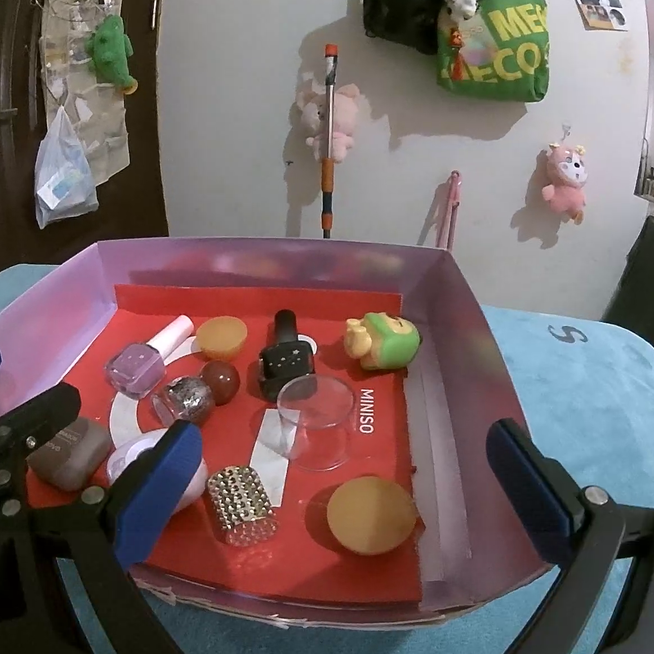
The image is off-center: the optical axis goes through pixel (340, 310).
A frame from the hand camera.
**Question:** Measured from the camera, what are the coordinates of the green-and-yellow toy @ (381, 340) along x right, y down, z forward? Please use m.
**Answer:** (0.023, 0.010, 0.207)

